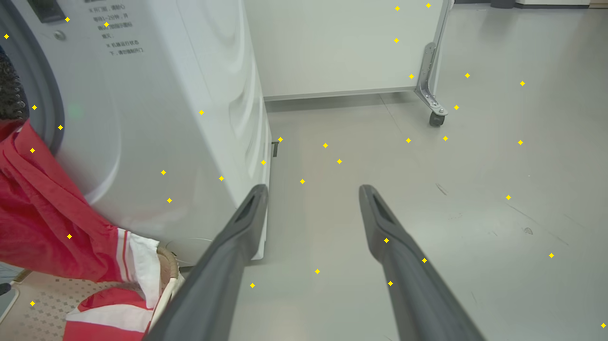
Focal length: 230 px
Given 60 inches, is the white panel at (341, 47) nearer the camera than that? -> yes
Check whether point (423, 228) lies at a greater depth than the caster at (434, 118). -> no
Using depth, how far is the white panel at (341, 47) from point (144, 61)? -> 29.9 inches
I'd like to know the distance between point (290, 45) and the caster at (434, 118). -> 22.5 inches
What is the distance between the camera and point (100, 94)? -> 9.4 inches
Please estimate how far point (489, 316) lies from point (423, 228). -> 8.1 inches
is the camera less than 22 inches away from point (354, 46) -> no
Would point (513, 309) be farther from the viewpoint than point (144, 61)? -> yes
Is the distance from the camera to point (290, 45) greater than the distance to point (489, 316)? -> yes
